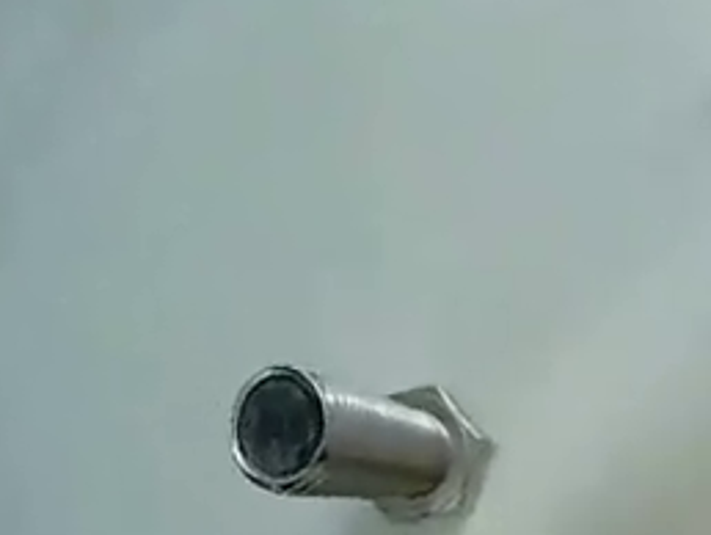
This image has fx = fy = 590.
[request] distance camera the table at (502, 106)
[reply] Approx. 16.2 cm
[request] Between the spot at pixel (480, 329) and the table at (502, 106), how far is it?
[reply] Approx. 6.7 cm
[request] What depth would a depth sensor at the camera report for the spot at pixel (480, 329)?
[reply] Approx. 13.9 cm
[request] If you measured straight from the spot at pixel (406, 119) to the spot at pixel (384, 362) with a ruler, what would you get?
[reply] Approx. 7.4 cm
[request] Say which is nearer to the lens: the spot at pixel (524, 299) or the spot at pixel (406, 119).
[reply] The spot at pixel (524, 299)
